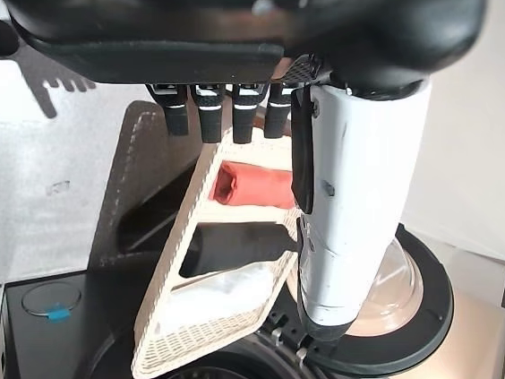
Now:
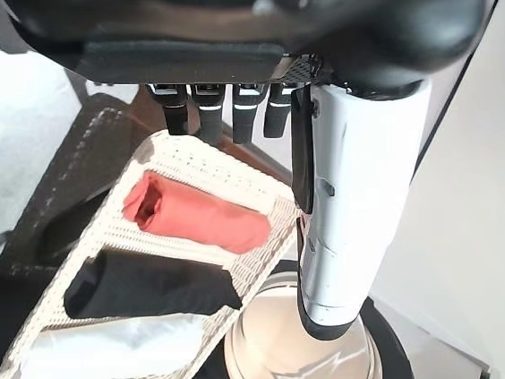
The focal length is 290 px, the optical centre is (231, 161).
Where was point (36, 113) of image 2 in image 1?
[91, 131]
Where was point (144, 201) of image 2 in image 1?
[217, 183]
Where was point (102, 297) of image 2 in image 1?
[205, 259]
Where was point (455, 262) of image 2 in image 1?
[468, 178]
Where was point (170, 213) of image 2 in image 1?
[243, 188]
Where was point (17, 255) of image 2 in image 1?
[102, 250]
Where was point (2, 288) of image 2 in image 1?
[101, 278]
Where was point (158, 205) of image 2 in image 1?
[233, 184]
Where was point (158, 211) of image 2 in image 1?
[235, 187]
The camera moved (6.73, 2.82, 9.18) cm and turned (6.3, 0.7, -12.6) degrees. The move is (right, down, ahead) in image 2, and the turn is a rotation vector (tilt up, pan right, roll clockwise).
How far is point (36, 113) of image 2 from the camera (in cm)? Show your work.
Match in image 1: (91, 131)
Lens distortion: small
Corrected for the turn = (91, 131) rotated by (-6.3, -0.7, 12.6) degrees = (95, 133)
Parallax in x = 95 - 36 = 59 px
Pixels from centre = 95 - 231 = -136 px
Depth = (focal length * move right - pixels from centre * move ahead) / parallax = (290 * 6.73 - (-136) * 9.18) / 59 = (1951.7 - (-1248.48)) / 59 = 3200.18 / 59 = 54.2 cm
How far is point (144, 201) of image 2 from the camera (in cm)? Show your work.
Match in image 1: (217, 183)
Lens distortion: small
Corrected for the turn = (217, 183) rotated by (-6.3, -0.7, 12.6) degrees = (205, 211)
Parallax in x = 205 - 144 = 61 px
Pixels from centre = 205 - 231 = -26 px
Depth = (focal length * move right - pixels from centre * move ahead) / parallax = (290 * 6.73 - (-26) * 9.18) / 61 = (1951.7 - (-238.68)) / 61 = 2190.38 / 61 = 35.9 cm
